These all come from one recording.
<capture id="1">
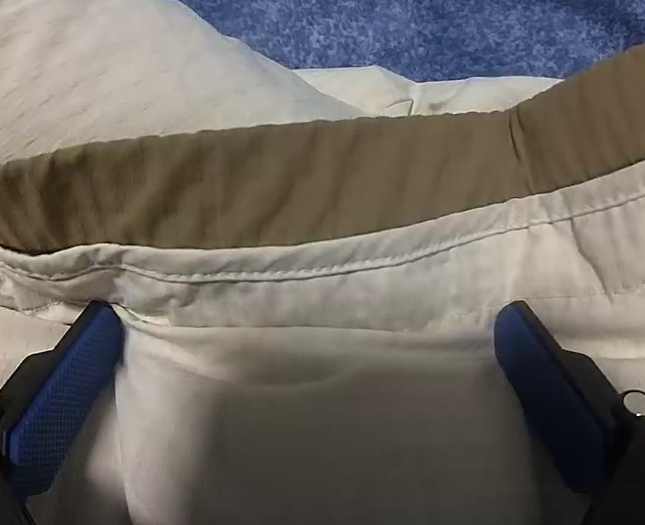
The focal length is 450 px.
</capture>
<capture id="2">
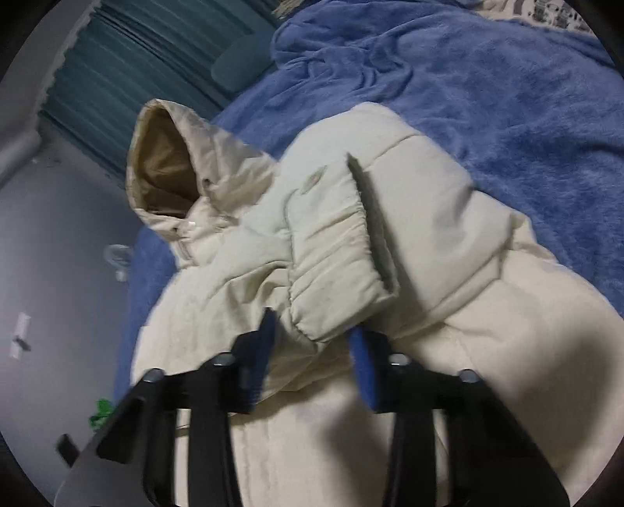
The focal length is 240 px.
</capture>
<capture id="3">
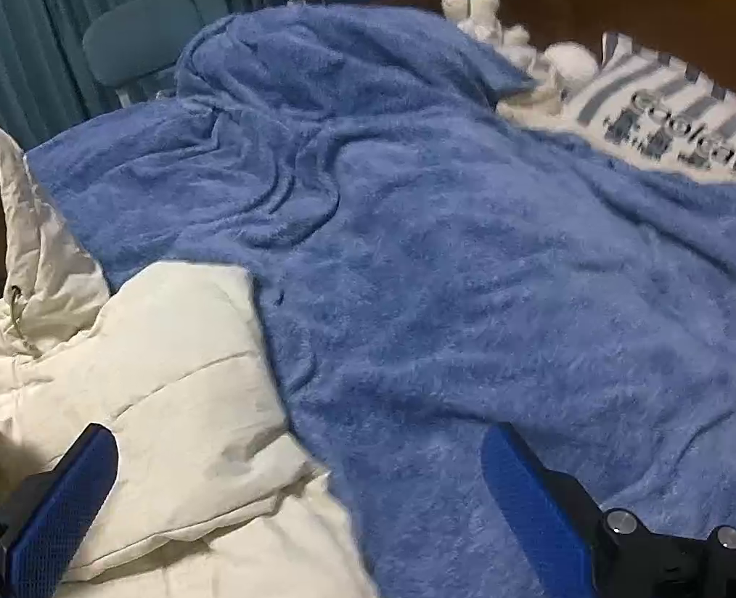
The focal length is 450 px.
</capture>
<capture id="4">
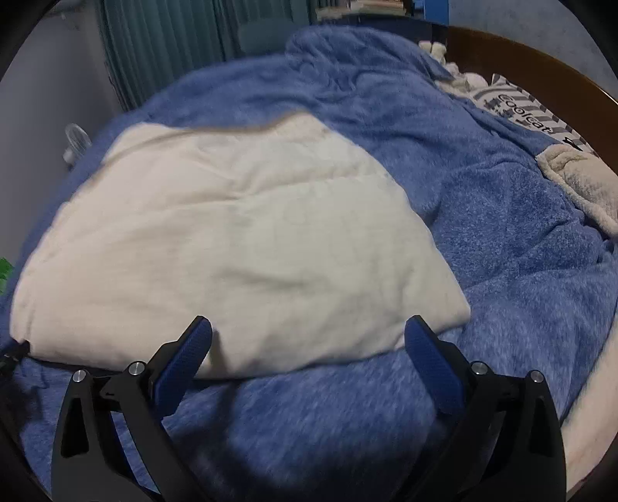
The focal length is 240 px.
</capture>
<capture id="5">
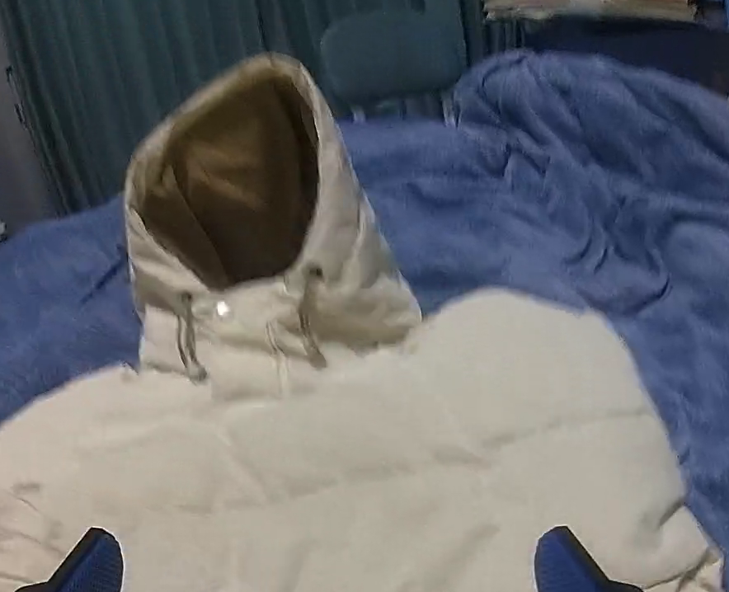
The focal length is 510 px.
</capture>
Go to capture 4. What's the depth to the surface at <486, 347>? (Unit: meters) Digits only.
0.096
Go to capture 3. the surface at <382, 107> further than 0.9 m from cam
nope
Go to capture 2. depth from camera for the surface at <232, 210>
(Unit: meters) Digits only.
0.315
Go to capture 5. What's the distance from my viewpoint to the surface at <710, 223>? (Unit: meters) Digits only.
0.484
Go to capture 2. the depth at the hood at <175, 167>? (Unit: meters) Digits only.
0.368
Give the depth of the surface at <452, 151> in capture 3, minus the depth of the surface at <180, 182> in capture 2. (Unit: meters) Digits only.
0.093
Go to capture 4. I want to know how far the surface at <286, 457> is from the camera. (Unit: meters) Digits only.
0.070
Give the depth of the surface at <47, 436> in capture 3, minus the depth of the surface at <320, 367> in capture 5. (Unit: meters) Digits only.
-0.124
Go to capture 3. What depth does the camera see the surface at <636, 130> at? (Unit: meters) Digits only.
0.574
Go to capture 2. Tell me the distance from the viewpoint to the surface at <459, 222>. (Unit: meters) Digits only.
0.117
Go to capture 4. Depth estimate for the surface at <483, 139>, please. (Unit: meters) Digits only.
0.246
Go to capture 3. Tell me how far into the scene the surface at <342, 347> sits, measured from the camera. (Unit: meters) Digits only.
0.367
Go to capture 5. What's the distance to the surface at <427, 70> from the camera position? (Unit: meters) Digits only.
1.264
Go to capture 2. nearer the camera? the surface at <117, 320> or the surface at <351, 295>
surface at <351, 295>
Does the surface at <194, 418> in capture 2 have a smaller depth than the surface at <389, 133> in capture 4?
yep
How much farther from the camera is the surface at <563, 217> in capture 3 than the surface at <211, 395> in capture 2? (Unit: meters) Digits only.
0.341
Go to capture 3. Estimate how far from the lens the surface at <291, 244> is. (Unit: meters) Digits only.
0.502
